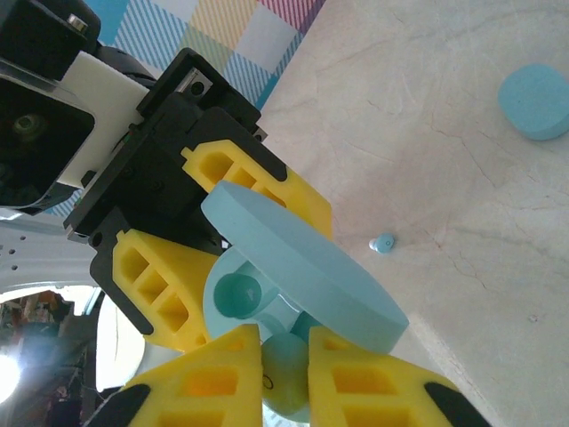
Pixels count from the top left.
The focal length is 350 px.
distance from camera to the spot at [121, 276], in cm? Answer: 13 cm.
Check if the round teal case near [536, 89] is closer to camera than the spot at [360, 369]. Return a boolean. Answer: False
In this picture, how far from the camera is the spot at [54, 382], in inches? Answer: 106 in.
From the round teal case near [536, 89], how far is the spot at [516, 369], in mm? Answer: 205 mm.
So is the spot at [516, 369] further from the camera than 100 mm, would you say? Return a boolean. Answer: True
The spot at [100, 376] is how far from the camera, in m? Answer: 0.80 m.
